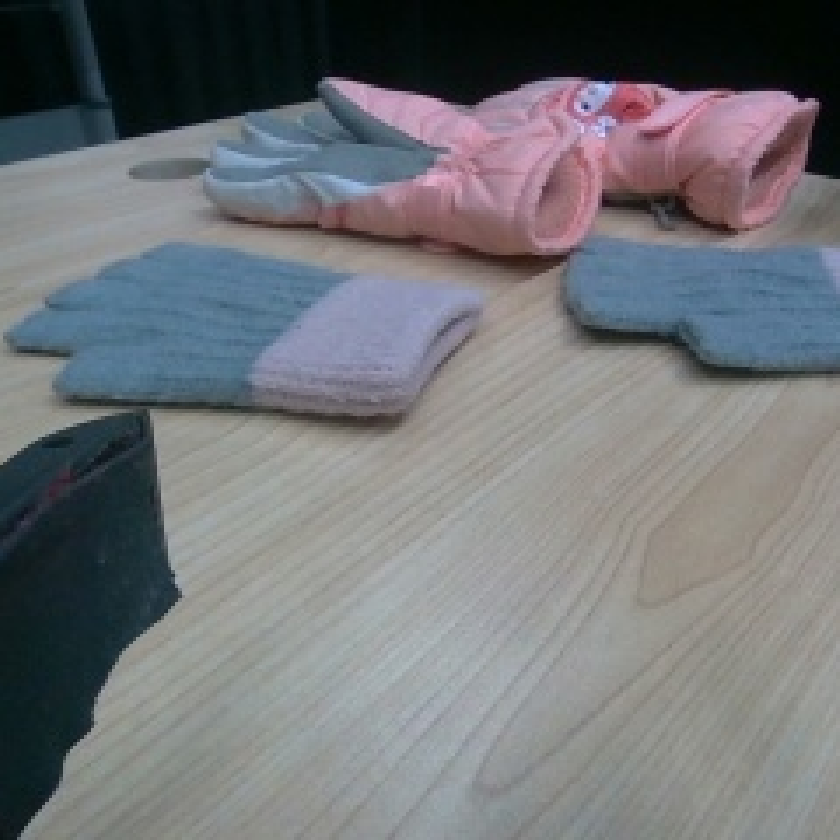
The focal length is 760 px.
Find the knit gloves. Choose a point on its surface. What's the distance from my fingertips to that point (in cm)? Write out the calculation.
Where the fingertips would meet: at (519, 471), depth ≈ 11.4 cm
Knit gloves: at (243, 334), depth ≈ 25.9 cm
Forward = object depth − fingertip depth = 25.9 − 11.4 = 14.5 cm
Right of the fingertips ≈ -8.2 cm
Down from the fingertips ≈ -3.7 cm
Straight-line distance = √(forward² + right² + down²) = √(14.5² + (-8.2)² + (-3.7)²) = 17.1 cm
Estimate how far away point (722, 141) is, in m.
0.34
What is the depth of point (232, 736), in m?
0.14
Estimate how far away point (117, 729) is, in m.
0.15
